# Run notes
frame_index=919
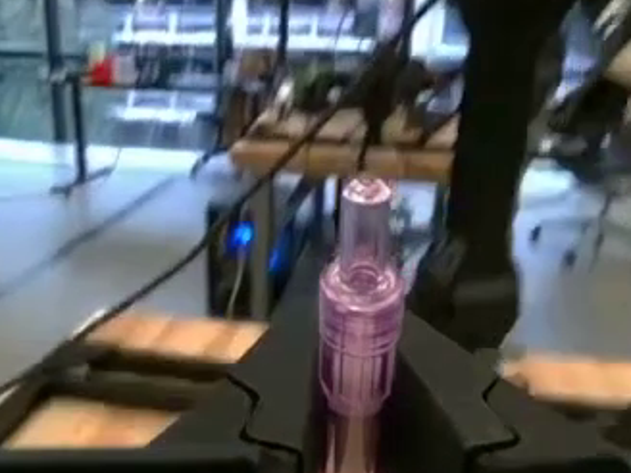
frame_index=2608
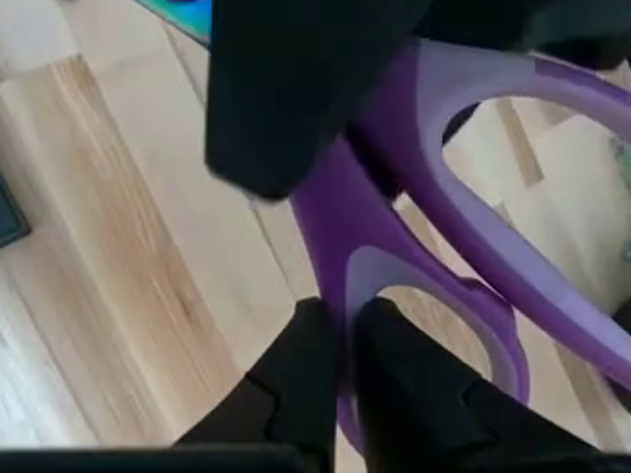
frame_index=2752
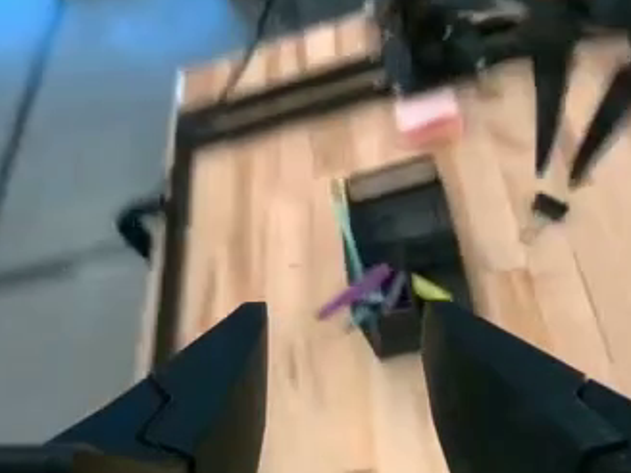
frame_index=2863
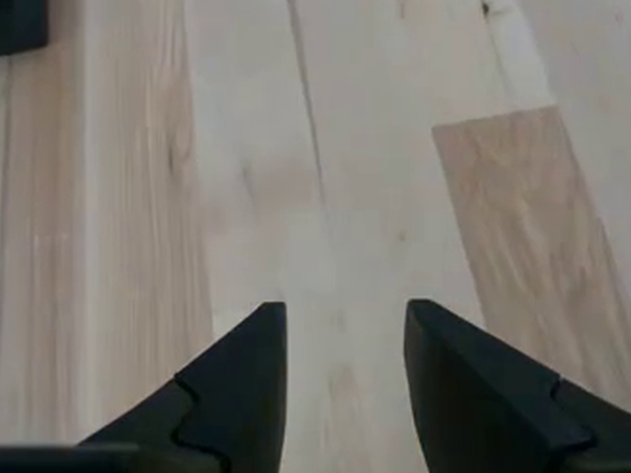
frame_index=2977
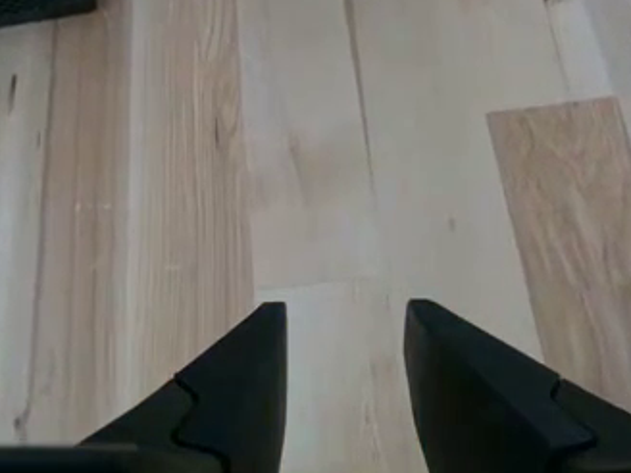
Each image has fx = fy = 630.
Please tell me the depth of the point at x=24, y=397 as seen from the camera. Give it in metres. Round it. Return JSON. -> {"answer_m": 0.2}
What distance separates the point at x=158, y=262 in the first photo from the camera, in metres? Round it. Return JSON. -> {"answer_m": 3.1}
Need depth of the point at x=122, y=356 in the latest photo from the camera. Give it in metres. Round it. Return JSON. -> {"answer_m": 0.2}
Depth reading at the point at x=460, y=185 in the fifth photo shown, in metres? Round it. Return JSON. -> {"answer_m": 0.2}
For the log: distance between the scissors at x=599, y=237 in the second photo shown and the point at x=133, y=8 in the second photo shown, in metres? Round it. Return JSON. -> {"answer_m": 0.3}
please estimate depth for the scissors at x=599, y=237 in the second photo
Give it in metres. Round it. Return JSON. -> {"answer_m": 0.4}
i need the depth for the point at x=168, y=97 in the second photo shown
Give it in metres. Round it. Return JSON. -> {"answer_m": 0.3}
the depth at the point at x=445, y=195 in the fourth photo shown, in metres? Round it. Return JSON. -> {"answer_m": 0.2}
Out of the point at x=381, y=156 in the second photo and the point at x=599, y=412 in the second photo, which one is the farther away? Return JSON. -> {"answer": "point at x=599, y=412 in the second photo"}
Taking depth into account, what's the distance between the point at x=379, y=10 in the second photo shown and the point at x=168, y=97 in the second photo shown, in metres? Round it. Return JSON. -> {"answer_m": 0.3}
